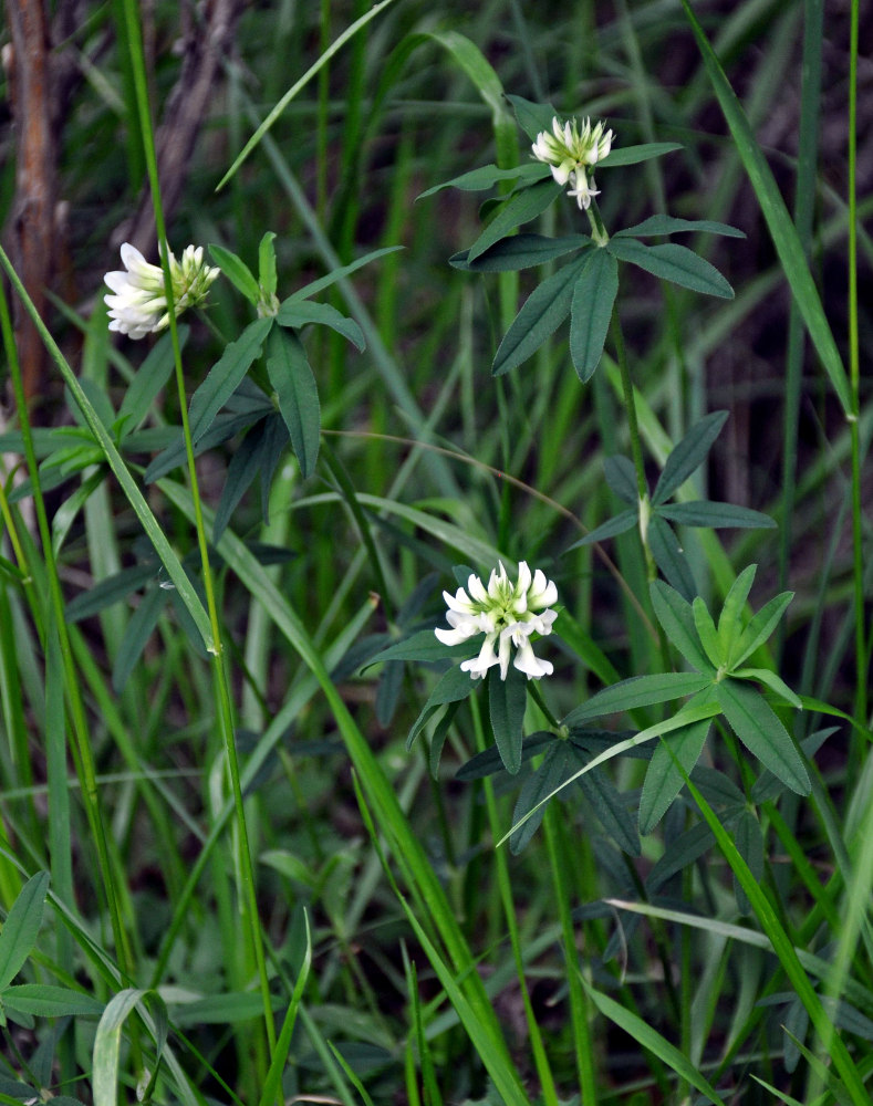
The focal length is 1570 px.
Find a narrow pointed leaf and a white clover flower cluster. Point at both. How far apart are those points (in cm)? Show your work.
Narrow pointed leaf: pixel (295, 396), depth ≈ 41.0 cm
White clover flower cluster: pixel (502, 621), depth ≈ 39.6 cm
Offset across the image ≈ 7.9 cm
Depth offset = 41.0 − 39.6 = 1.4 cm
Distance = √(offset across the image² + depth offset²) = √(7.9² + 1.4²) = 8.0 cm
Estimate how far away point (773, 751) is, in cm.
38.6
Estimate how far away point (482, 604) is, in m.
0.396
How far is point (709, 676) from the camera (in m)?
0.404
